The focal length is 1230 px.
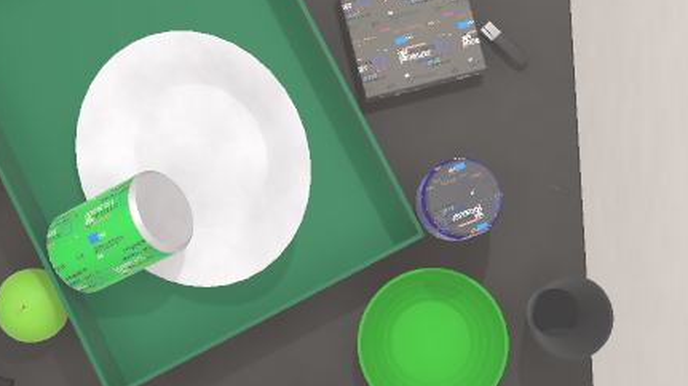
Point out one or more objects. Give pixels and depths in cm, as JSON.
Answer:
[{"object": "bowl", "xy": [433, 343], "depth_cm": 112.2}, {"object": "box", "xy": [412, 31], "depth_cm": 110.6}]

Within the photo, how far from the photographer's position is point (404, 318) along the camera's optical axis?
3.684 feet

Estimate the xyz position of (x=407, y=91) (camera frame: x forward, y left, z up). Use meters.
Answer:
(1.132, -0.059, 0.093)

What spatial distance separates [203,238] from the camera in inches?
43.48

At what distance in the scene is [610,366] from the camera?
180.4 centimetres

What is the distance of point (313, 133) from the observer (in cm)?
113.3

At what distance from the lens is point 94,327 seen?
1108mm

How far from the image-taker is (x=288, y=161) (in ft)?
3.45

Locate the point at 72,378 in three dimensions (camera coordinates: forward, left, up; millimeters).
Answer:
(1126, 244, -167)

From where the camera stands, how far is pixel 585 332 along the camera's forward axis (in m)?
1.09

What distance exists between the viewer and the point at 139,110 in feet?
3.61
